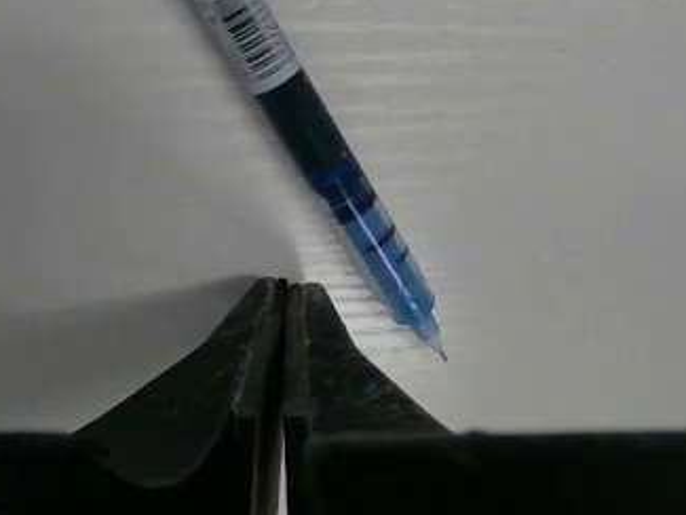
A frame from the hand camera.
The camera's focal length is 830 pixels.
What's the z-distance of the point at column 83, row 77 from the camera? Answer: 0.131m
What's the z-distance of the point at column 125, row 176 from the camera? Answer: 0.138m
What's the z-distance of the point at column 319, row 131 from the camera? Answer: 0.138m
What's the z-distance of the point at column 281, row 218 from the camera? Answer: 0.149m
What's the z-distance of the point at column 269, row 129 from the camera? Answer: 0.143m
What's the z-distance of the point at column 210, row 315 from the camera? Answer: 0.152m
